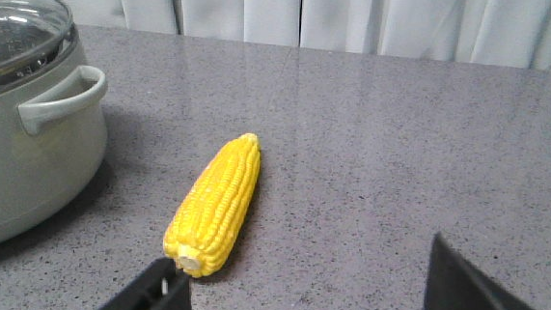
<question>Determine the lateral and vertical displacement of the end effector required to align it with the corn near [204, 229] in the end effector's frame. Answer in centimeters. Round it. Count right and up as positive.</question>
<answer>(-7, -10)</answer>
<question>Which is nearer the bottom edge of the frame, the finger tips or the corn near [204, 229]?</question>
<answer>the finger tips</answer>
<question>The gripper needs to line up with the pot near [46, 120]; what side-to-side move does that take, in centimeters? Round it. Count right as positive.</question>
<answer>-18</answer>
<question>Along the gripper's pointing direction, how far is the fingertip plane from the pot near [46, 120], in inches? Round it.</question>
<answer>9</answer>
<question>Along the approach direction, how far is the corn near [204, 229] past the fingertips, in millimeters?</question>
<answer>209</answer>
